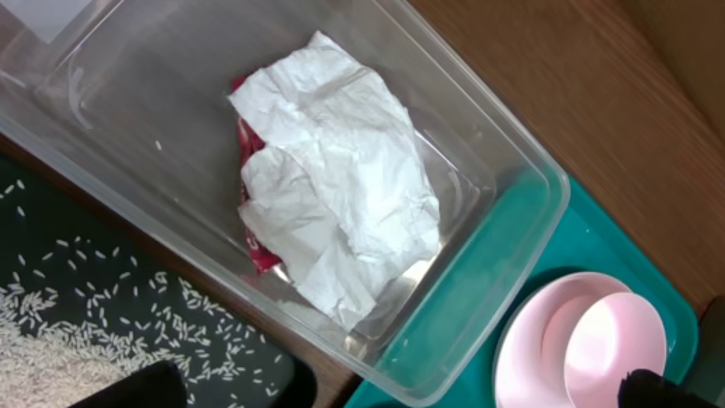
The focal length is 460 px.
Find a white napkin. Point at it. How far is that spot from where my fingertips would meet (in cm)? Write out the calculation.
Where the fingertips would meet: pixel (400, 387), depth ≈ 9.5 cm
White napkin: pixel (341, 209), depth ≈ 30.6 cm
Forward = object depth − fingertip depth = 30.6 − 9.5 = 21.1 cm
Right of the fingertips ≈ -4.1 cm
Down from the fingertips ≈ -4.5 cm
Distance = √(forward² + right² + down²) = √(21.1² + (-4.1)² + (-4.5)²) = 22.0 cm
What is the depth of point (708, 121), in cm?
50.5
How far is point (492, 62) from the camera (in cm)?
40.4
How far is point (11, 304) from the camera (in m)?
0.284
